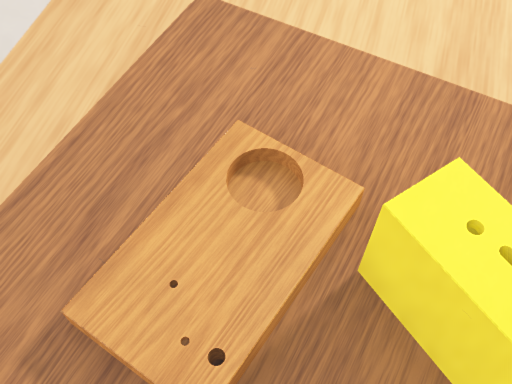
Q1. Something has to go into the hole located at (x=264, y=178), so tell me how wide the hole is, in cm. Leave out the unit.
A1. 4

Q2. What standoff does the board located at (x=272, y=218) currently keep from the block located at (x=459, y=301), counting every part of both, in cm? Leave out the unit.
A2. 2

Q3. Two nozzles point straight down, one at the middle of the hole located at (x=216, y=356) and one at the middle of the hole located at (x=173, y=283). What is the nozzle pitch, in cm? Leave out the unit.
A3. 4

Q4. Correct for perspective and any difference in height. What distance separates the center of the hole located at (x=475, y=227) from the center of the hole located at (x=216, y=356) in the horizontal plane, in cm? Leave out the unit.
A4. 12

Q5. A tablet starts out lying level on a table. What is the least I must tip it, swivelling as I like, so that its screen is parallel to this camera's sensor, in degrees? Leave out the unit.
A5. 33

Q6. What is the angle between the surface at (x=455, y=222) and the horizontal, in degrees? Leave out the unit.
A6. 0

